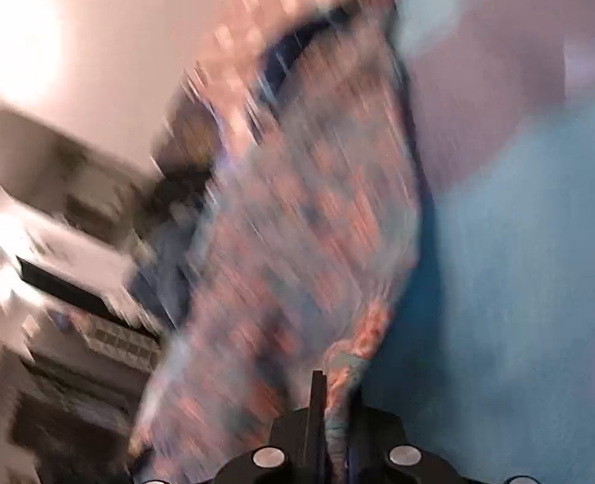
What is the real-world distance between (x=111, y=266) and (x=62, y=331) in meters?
1.722

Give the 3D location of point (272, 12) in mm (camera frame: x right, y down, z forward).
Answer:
(-108, -811, 1175)

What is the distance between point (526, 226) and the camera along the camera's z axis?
11.4cm

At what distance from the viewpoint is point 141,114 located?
72.83 inches

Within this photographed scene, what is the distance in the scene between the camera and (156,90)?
5.655 feet

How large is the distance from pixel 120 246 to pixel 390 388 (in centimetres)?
410.4

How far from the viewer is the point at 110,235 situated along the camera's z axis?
12.382 ft

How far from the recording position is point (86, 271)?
3.376 m

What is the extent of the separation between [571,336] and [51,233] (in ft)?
12.398

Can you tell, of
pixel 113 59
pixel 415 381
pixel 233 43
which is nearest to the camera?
pixel 415 381

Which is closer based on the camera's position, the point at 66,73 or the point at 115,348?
the point at 66,73

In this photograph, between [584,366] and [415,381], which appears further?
[415,381]

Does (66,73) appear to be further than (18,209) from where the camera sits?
No

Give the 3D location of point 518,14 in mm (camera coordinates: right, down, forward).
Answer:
(125, -142, 171)

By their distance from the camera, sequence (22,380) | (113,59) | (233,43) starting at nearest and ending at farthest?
(233,43) → (113,59) → (22,380)

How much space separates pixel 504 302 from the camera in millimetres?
109

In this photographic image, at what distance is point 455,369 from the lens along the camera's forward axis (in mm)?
114

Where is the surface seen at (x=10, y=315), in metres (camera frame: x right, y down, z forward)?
(-3.758, 0.804, 3.847)

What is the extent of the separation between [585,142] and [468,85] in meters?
0.095

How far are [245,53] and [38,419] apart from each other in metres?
4.695

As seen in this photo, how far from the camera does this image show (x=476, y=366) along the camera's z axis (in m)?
0.107

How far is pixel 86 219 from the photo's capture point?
3.703 metres

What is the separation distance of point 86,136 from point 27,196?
181.3 cm
